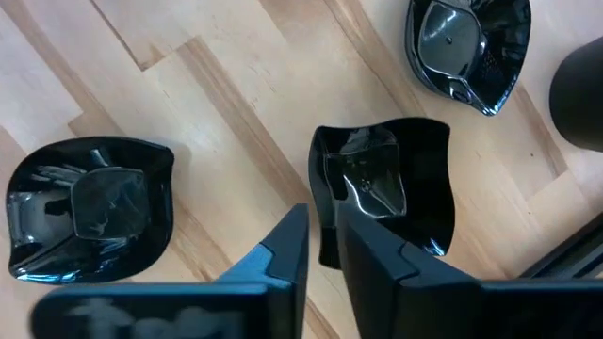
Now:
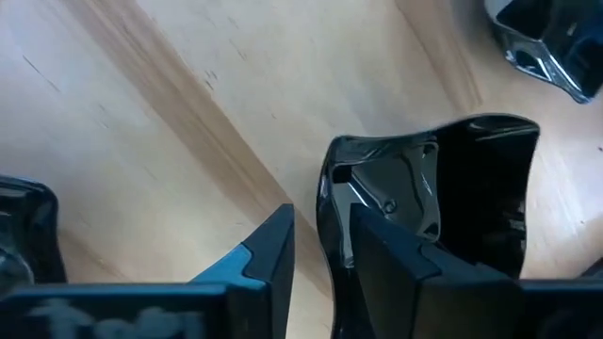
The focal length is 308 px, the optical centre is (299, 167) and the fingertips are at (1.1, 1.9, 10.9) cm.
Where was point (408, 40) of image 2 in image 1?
[372, 78]
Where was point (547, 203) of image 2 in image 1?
[495, 197]
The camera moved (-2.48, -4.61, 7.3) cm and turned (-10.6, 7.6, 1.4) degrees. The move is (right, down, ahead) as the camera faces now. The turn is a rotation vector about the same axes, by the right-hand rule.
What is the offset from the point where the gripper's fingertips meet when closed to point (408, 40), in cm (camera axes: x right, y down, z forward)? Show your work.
Match in image 1: (372, 78)
Lens distortion: small
Without the rotation = (372, 78) rotated by (10.6, -7.6, -1.4) degrees = (331, 13)
Parallax in x = 331 - 408 = -77 px
Pixels from centre = 331 - 299 = 32 px
Depth = (focal length * move right - pixels from centre * move ahead) / parallax = (308 * (-2.48) - 32 * 7.3) / (-77) = (-763.84 - 233.6) / (-77) = -997.44 / (-77) = 13.0 cm
Right of the camera = (x - centre x) * depth / focal length = (408 - 299) * 13.0 / 308 = 4.6 cm
Down from the camera = (y - centre y) * depth / focal length = (40 - 167) * 13.0 / 308 = -5.4 cm
Offset = (right, down, depth) - fingertips = (4.6, -5.4, 13.0) - (1.1, 1.9, 10.9) = (3.5, -7.3, 2.1) cm
Would the fingertips close on that exact spot? no
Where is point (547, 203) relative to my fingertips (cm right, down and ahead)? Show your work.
Match in image 1: (495, 197)
Lens distortion: small
Without the rotation = (495, 197) rotated by (10.6, -7.6, -1.4) degrees = (442, 136)
Parallax in x = 442 - 547 = -105 px
Pixels from centre = 442 - 299 = 143 px
Depth = (focal length * move right - pixels from centre * move ahead) / parallax = (308 * (-2.48) - 143 * 7.3) / (-105) = (-763.84 - 1043.9) / (-105) = -1807.74 / (-105) = 17.2 cm
Right of the camera: about 14.1 cm
Down from the camera: about 2.0 cm
Offset = (right, down, depth) - fingertips = (14.1, 2.0, 17.2) - (1.1, 1.9, 10.9) = (13.0, 0.1, 6.3) cm
Would the fingertips close on that exact spot? no
